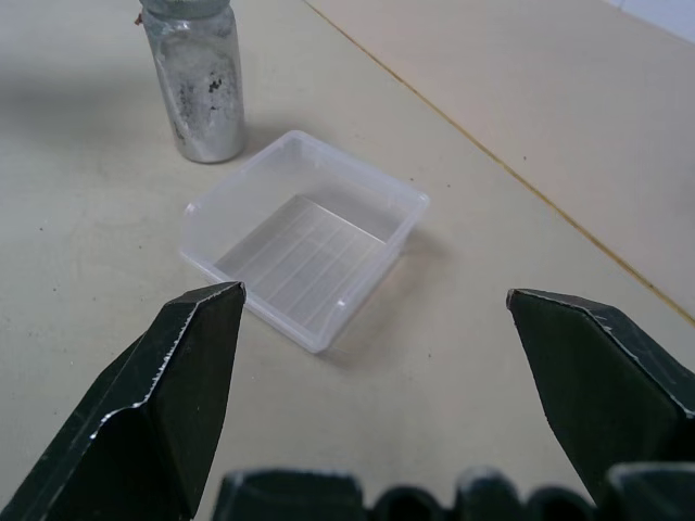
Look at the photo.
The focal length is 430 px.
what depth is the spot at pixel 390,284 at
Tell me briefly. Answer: 10.2 inches or so.
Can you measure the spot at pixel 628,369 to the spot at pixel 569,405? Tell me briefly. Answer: Somewhere around 0.7 inches.
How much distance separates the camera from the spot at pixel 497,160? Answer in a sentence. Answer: The spot at pixel 497,160 sits about 13.4 inches away.
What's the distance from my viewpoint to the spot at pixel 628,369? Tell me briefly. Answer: Maybe 2.5 inches.
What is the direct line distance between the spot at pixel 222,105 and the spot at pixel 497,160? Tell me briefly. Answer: About 8.4 inches.
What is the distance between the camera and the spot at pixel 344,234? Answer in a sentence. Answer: The spot at pixel 344,234 sits about 11.2 inches away.
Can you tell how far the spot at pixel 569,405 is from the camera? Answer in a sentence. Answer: The spot at pixel 569,405 sits about 3.1 inches away.
